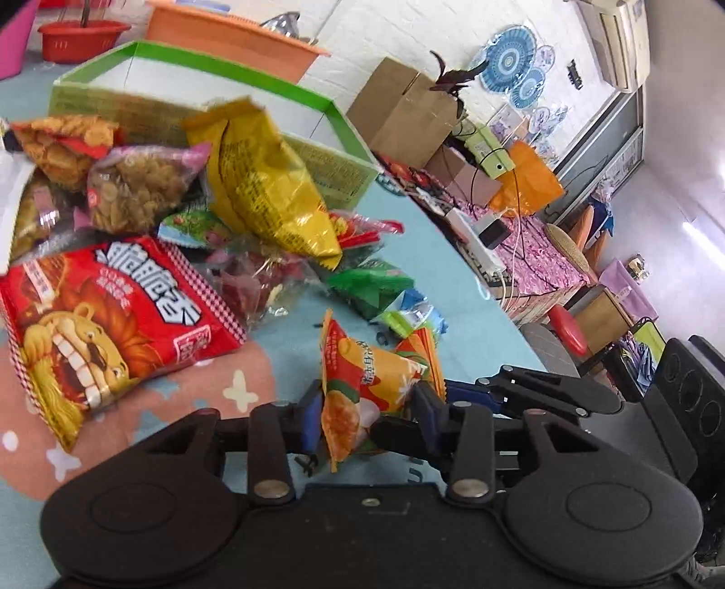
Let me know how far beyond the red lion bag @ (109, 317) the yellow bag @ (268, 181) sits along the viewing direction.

Looks like 0.044 m.

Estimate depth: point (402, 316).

I'd say 0.229 m.

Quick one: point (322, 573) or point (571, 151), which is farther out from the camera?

It's point (571, 151).

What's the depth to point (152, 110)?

Maybe 0.157 m.

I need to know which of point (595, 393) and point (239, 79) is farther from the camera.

The more distant is point (239, 79).

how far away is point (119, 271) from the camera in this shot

It's about 0.119 m away.

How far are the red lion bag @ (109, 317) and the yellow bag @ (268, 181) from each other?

They're about 0.096 m apart.

